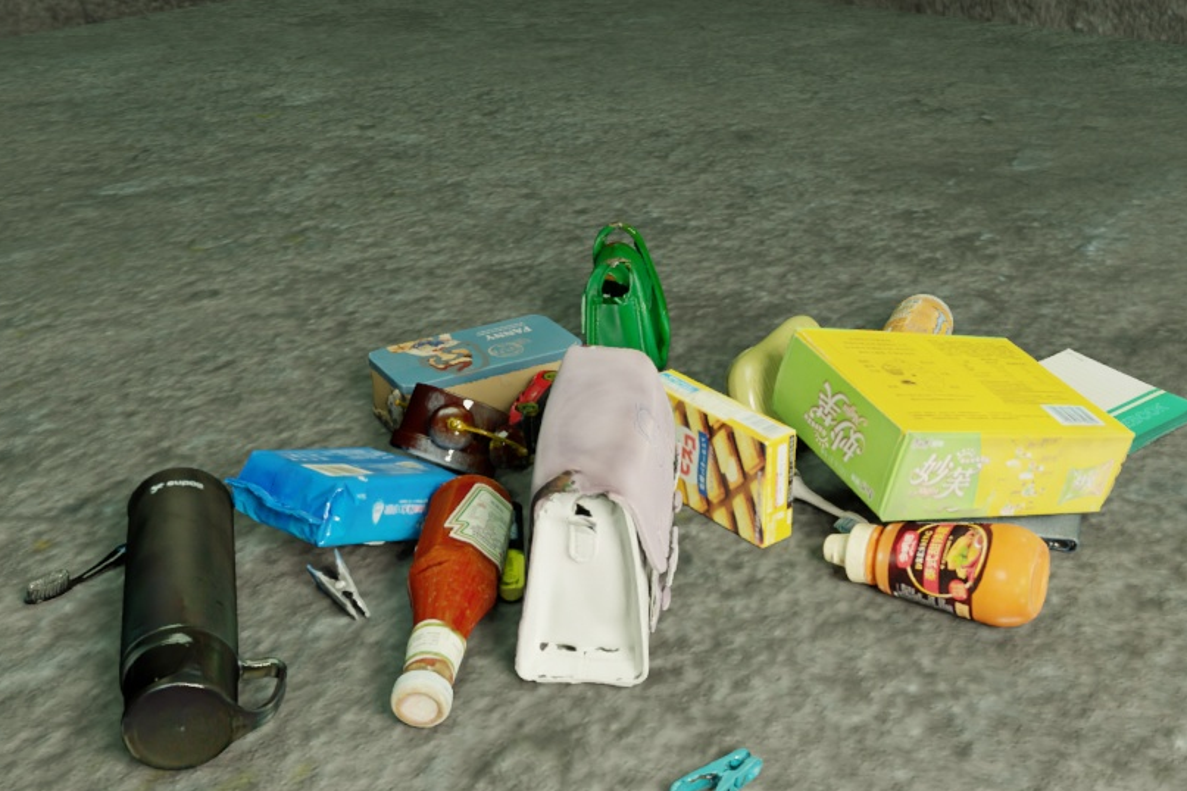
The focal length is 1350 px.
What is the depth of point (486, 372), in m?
1.115
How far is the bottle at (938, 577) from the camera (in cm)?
89.6
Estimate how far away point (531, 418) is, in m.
1.071
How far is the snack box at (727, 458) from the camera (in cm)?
99.2
